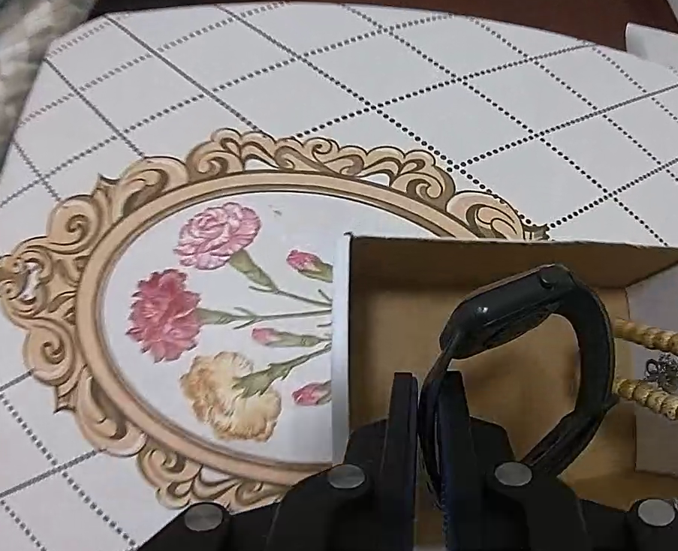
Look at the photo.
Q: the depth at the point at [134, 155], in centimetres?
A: 26.4
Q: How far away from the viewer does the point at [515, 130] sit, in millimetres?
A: 272
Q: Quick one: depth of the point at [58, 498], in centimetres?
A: 21.2
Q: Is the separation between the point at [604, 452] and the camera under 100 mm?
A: nope
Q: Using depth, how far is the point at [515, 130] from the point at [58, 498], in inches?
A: 14.4
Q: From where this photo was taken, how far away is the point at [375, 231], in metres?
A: 0.253
